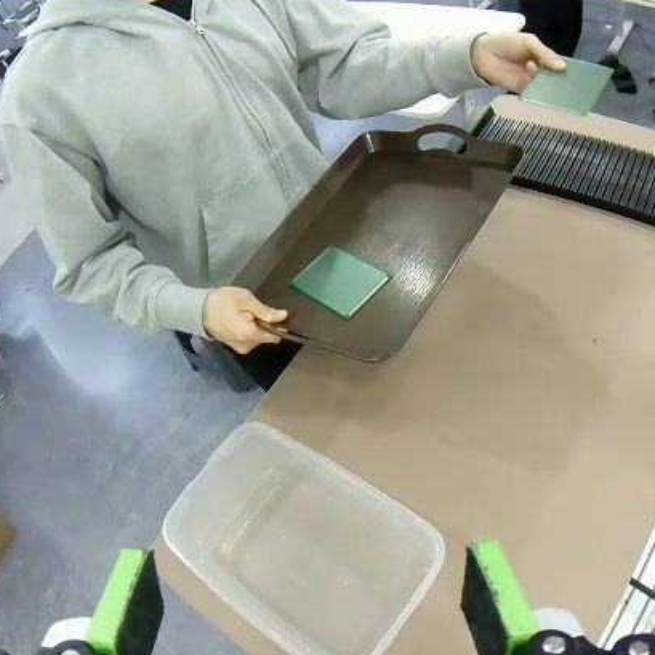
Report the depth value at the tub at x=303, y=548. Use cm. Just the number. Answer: 76.1
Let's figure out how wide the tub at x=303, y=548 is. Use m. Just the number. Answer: 0.216
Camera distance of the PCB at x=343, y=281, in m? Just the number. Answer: 0.759
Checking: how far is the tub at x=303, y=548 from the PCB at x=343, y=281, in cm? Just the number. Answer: 36.4
